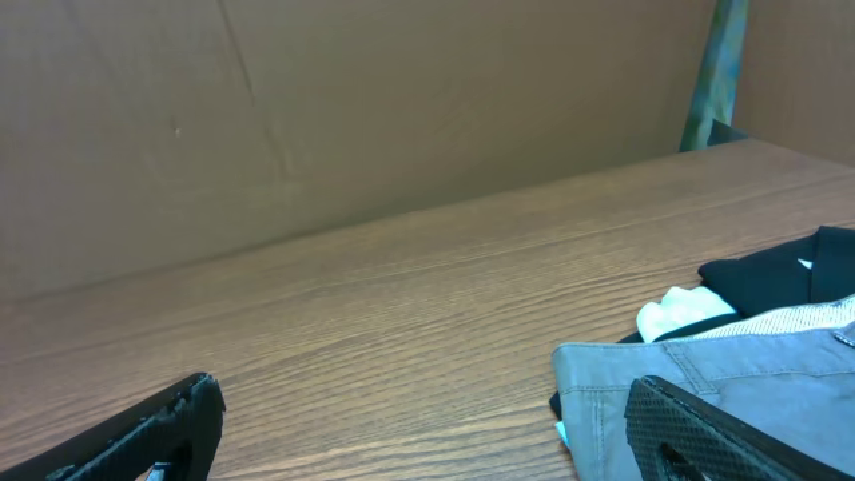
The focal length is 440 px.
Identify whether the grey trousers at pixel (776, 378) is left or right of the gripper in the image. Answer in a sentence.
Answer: For the grey trousers, it's right.
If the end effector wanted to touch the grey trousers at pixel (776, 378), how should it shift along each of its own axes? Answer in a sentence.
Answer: Shift 207 mm right, 109 mm down and 125 mm forward.
